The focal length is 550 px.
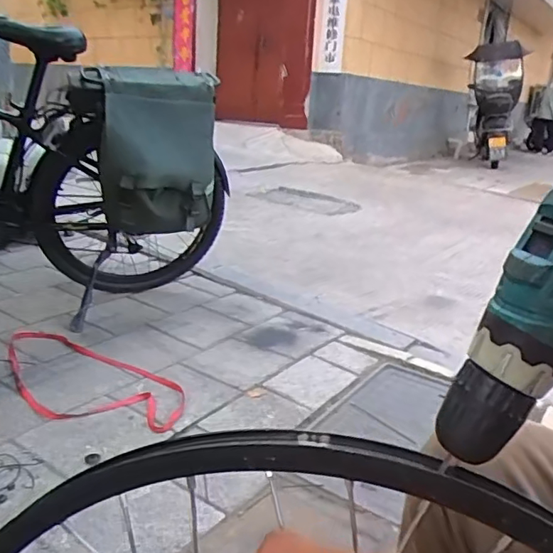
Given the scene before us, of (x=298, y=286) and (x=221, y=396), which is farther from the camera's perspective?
(x=298, y=286)

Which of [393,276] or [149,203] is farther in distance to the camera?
[393,276]

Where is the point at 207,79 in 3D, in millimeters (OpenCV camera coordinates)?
(-211, -600, 1680)

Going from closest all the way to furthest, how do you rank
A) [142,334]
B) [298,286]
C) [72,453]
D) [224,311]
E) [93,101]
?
[72,453]
[93,101]
[142,334]
[224,311]
[298,286]

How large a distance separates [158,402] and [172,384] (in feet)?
0.360

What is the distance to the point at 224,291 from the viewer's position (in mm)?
2041

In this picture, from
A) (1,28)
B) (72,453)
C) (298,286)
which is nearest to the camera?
(72,453)

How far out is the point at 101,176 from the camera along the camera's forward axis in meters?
1.681

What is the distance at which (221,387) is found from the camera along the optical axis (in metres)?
1.413

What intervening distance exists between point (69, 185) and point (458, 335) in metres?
1.371

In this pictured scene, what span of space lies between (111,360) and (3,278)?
0.679 m

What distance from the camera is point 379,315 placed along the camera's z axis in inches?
79.72

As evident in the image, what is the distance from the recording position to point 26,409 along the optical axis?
122.4 cm

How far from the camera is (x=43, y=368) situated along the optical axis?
1378 millimetres

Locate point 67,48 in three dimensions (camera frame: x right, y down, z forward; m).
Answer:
(-0.510, -0.555, 1.341)

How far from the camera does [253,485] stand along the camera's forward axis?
1.076 meters

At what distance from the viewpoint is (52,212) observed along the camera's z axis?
167.2 cm

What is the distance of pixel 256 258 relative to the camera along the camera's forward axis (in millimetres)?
2528

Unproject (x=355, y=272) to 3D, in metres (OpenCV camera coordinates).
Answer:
(0.357, -0.018, 2.501)

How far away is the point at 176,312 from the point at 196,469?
5.007ft

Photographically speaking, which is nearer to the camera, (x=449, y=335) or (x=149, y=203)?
(x=149, y=203)

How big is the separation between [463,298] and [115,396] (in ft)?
5.130

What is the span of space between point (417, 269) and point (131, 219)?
1.562 meters
